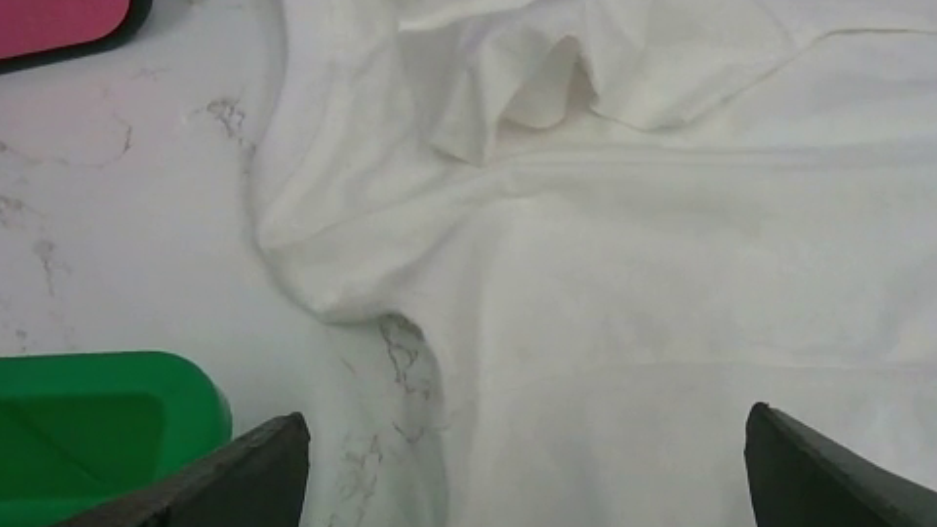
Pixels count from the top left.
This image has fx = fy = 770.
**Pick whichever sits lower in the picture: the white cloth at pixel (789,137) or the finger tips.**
the finger tips

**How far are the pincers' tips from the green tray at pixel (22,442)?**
131 mm

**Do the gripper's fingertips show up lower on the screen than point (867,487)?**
no

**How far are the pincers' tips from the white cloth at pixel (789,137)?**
198 mm

